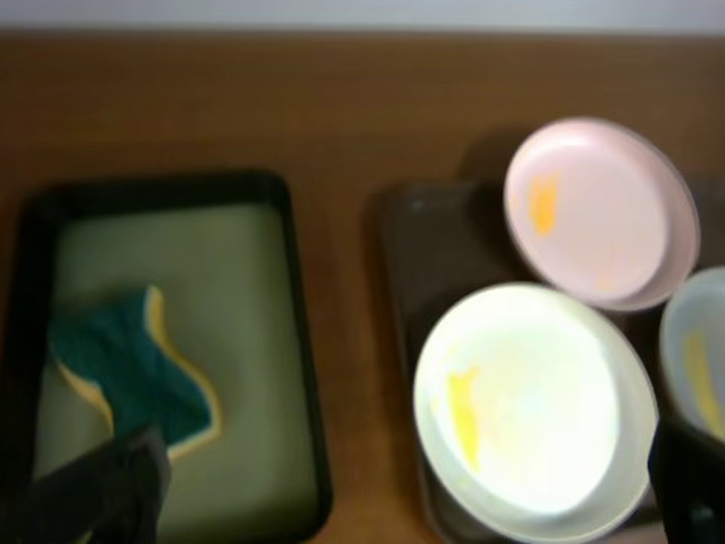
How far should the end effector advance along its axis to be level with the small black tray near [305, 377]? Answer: Approximately 22.1cm.
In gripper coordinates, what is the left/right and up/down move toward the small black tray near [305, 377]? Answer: The gripper should go 7.9cm left and 15.7cm down.
